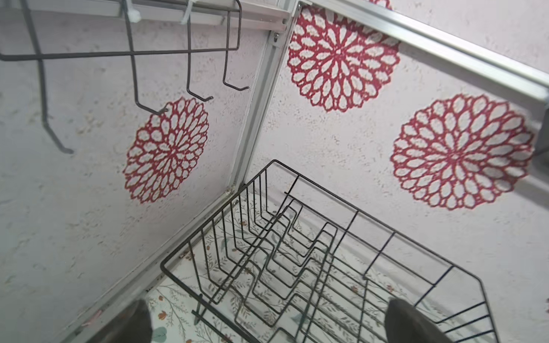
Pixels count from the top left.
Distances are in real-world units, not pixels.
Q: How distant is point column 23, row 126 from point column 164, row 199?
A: 0.228 m.
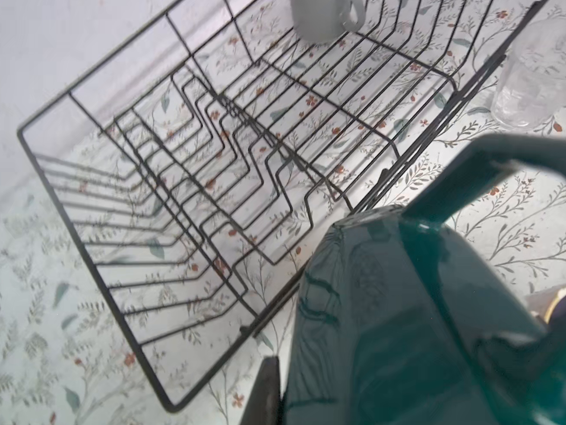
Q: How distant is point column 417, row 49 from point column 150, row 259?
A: 0.419 m.
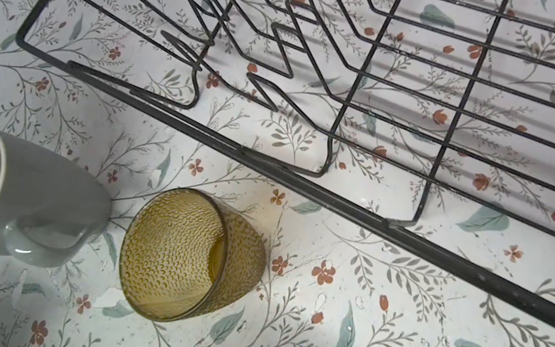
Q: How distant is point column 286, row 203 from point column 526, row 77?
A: 0.207 m.
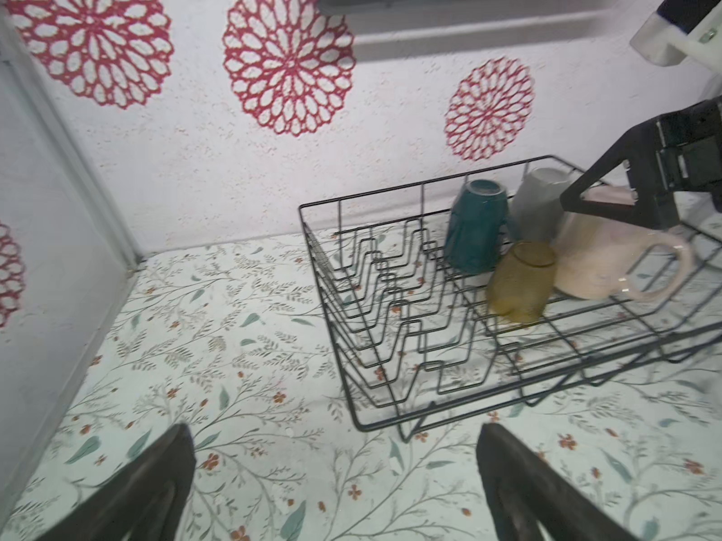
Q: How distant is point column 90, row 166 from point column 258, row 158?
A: 0.271 m.
